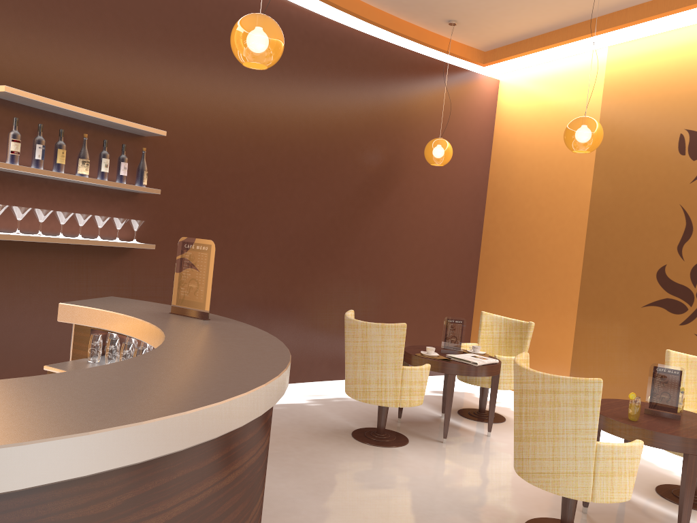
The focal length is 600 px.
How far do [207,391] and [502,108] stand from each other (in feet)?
21.4

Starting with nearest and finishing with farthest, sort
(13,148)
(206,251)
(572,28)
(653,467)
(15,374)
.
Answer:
(206,251) < (13,148) < (15,374) < (653,467) < (572,28)

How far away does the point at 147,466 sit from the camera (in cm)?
150

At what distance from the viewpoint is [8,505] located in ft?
4.10

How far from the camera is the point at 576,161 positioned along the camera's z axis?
6.42 m

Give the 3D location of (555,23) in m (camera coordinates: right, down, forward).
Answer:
(2.08, -2.39, 6.07)

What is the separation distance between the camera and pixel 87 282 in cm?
445

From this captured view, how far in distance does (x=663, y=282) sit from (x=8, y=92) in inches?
212

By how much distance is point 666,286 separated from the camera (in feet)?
18.0

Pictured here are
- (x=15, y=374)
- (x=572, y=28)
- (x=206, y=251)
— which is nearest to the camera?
(x=206, y=251)

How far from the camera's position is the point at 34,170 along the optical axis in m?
3.74

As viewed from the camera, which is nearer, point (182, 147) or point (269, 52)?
point (269, 52)

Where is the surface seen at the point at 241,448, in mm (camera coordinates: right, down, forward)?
(-337, 590, 1908)

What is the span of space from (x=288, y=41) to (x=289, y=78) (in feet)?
1.13

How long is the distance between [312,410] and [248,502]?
3633 mm

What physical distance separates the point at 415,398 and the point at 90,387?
11.2ft

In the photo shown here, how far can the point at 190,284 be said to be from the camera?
318cm

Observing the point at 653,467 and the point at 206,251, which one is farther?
the point at 653,467

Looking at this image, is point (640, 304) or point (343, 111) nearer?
point (640, 304)

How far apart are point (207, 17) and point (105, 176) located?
1738mm

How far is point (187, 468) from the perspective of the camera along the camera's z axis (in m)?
1.63

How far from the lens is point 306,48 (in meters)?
5.90

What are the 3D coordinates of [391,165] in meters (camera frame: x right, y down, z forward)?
(0.48, -1.06, 6.71)
